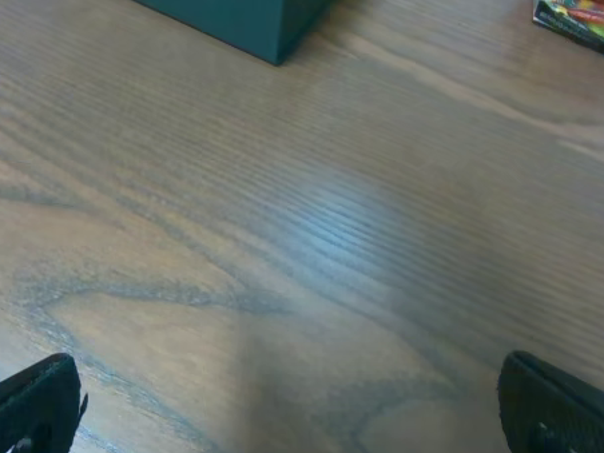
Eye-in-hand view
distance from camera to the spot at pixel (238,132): 24 cm
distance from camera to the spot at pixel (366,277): 21 cm
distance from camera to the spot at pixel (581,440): 7 cm
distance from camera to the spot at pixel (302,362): 19 cm
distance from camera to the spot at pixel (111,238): 20 cm
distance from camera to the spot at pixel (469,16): 34 cm
